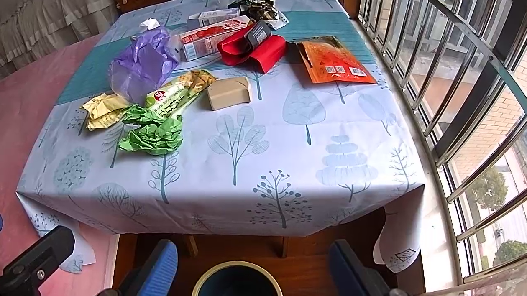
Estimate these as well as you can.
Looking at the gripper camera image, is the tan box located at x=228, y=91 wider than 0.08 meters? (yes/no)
No.
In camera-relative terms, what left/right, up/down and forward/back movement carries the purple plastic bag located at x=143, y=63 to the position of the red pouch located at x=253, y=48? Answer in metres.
right 0.161 / up 0.039 / forward 0.049
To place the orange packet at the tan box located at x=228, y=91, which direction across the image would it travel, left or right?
left
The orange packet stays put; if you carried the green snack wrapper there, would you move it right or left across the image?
right
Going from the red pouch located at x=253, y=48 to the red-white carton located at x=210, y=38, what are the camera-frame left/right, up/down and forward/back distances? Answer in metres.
left 0.076 / up 0.037 / forward 0.025
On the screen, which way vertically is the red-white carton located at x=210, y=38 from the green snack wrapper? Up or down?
up
